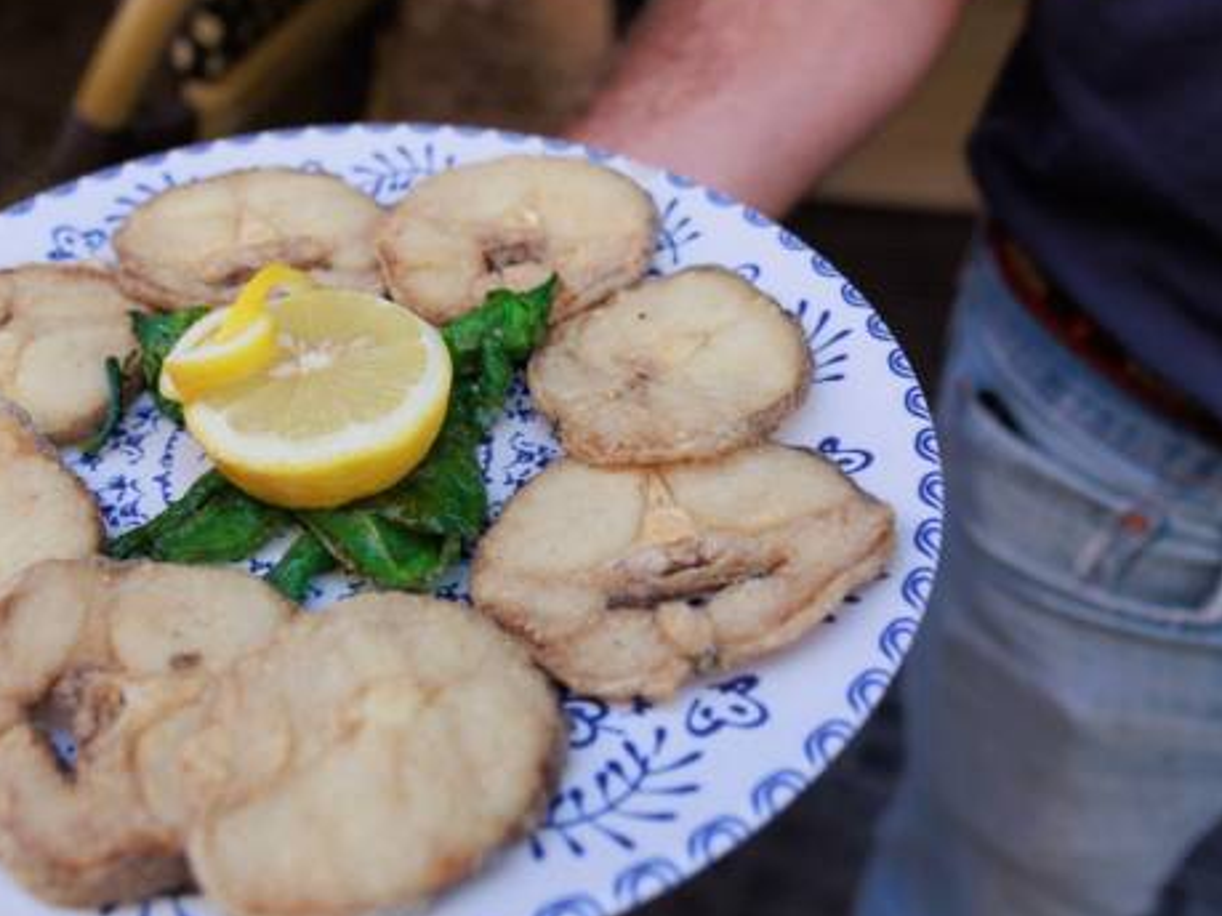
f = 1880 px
Operator: How long is the green leafy garnish near (x=371, y=523), as best you can tell? Round it.
Robot: around 12 centimetres
Operator: How long is the fried fish slice near (x=677, y=563), as best you can tell? Round it.
Robot: around 10 centimetres
Operator: Let's figure out how wide the lemon slice near (x=328, y=403) is. Round it.
Robot: around 6 centimetres
Operator: Let me know the depth of the green leafy garnish near (x=371, y=523). Round it.
Robot: around 44 centimetres
Operator: is the green leafy garnish near (x=371, y=523) thinner than 3.5 centimetres across
(yes/no)
Robot: no
Operator: Roughly how far is the green leafy garnish near (x=371, y=523) from the lemon slice near (x=328, y=403) in the actual scene? Round it.
Robot: around 3 centimetres
